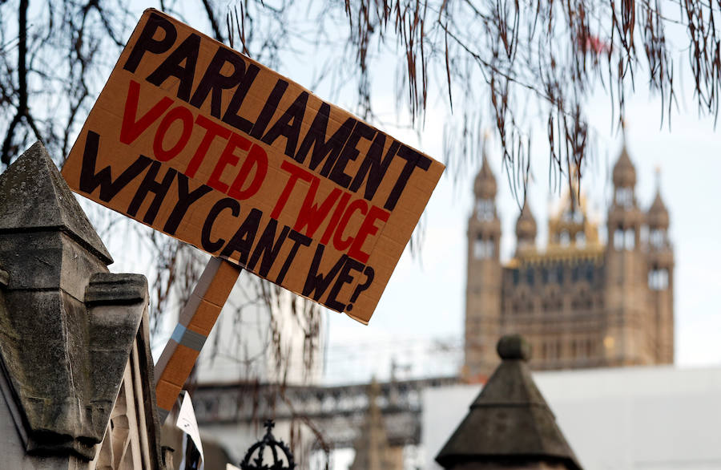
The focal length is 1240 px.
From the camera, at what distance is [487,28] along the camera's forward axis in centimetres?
349

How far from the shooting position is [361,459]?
175ft

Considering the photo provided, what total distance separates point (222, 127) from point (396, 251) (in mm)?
579

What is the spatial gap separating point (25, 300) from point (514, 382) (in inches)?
181

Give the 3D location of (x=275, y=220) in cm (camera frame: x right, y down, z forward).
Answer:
(-22, -4, 329)

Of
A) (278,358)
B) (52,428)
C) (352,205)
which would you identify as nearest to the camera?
(52,428)

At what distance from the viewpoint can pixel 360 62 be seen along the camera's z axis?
3.66 metres

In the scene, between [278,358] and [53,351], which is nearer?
[53,351]

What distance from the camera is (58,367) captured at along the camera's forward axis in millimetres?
2229

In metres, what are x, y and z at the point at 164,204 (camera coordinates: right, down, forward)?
(-0.51, -0.08, 3.24)

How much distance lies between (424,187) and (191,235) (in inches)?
26.0

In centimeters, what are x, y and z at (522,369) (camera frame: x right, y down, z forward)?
(88, 73, 673)

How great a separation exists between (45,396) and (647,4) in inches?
72.1

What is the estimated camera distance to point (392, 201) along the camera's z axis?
3.39m

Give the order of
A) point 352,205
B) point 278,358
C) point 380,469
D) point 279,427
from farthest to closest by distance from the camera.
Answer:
point 380,469 → point 279,427 → point 278,358 → point 352,205

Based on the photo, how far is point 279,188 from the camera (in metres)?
3.27

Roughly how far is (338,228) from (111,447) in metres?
1.09

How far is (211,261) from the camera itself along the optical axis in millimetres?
3275

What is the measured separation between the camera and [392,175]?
340 centimetres

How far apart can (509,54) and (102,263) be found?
1122 millimetres

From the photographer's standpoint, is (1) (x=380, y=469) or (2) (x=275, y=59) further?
(1) (x=380, y=469)

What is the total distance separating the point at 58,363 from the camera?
2234mm

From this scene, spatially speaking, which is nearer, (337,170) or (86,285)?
(86,285)
